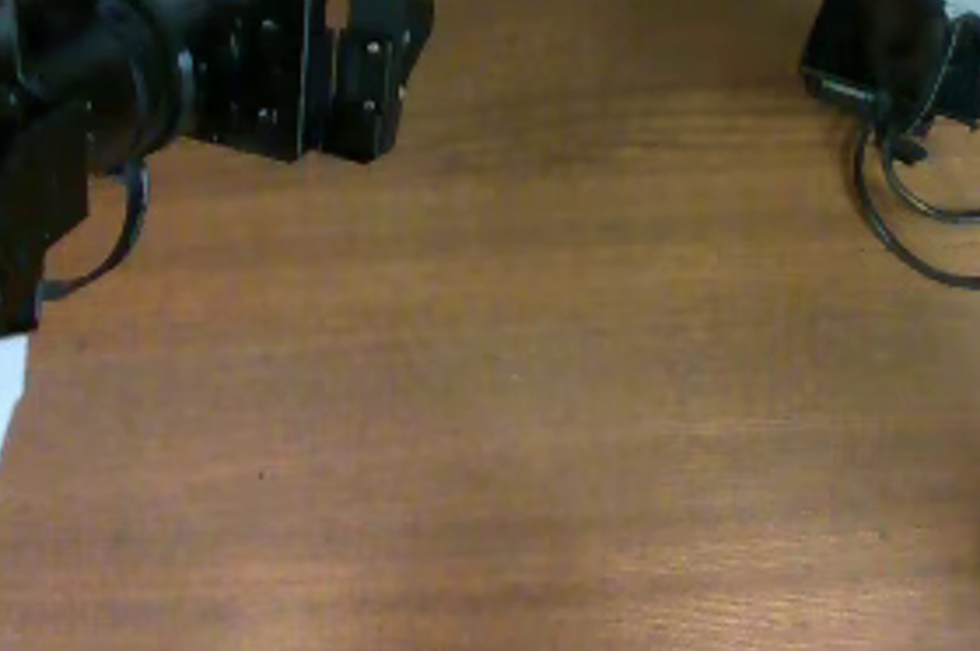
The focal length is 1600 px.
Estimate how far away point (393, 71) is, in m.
0.547
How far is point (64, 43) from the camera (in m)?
0.458
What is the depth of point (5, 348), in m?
0.401
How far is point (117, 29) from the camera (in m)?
0.480
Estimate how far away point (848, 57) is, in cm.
83.5
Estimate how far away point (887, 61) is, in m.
0.798
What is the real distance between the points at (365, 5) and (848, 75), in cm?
34.8
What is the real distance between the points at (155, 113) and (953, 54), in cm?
43.0
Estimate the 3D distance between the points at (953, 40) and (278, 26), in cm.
36.8
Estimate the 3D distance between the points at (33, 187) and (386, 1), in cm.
16.8
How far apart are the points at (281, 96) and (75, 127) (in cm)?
11.7
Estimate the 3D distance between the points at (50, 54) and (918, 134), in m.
0.499
